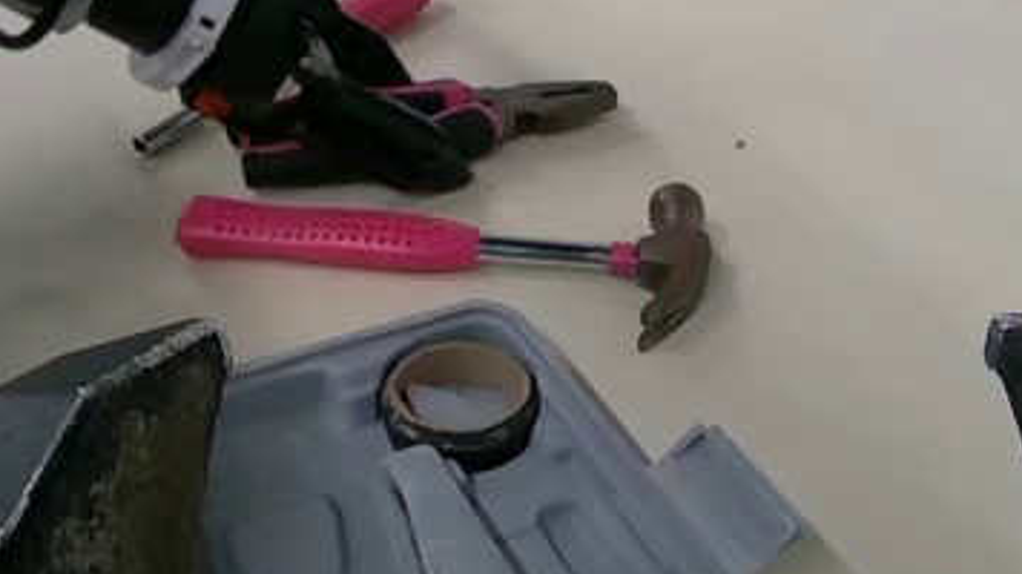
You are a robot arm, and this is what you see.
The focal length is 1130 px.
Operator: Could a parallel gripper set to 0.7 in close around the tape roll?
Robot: no
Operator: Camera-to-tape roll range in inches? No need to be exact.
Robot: 12
